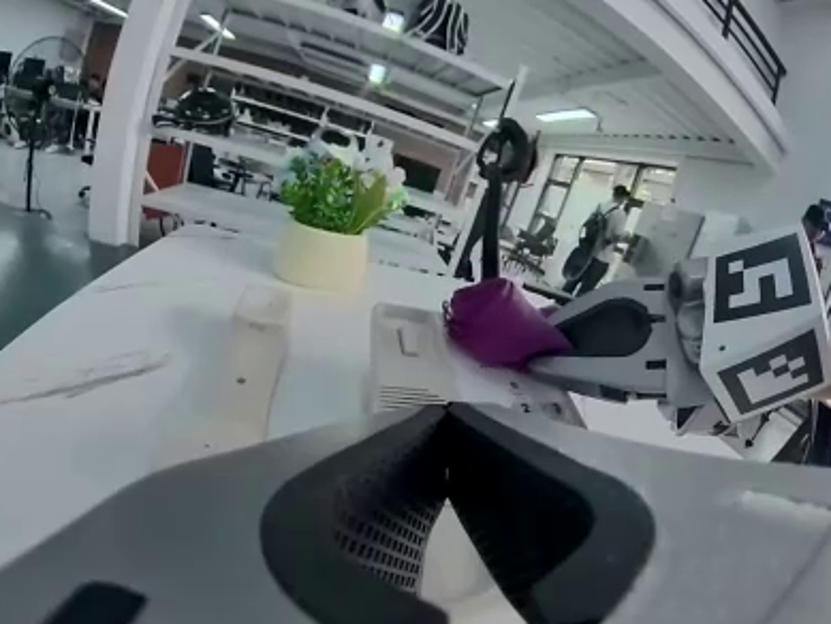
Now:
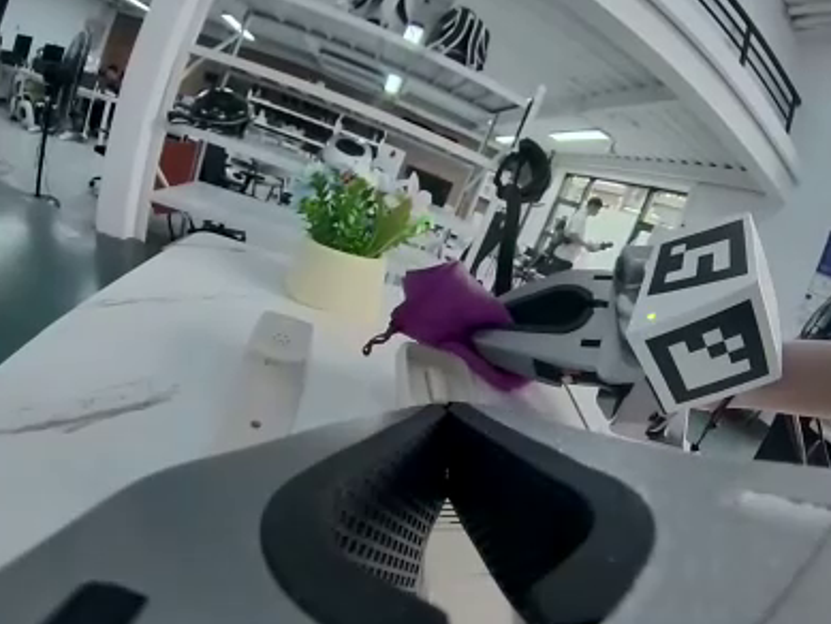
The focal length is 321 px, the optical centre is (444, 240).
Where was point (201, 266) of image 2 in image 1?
[192, 253]
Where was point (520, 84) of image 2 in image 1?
[501, 66]
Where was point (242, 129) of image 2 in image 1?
[227, 127]
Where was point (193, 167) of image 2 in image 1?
[181, 169]
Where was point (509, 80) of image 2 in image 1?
[490, 62]
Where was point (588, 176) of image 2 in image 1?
[577, 156]
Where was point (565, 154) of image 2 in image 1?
[552, 135]
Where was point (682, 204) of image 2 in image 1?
[671, 179]
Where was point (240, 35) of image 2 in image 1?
[219, 34]
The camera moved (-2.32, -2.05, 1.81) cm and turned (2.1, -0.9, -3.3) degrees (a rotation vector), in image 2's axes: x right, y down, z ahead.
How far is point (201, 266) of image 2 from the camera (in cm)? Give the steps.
Match in image 1: (192, 253)
Lens distortion: too large to triangulate
Depth ~ 35.2 cm
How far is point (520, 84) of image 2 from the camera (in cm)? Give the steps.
Match in image 1: (501, 66)
Lens distortion: too large to triangulate
Depth ~ 376.7 cm
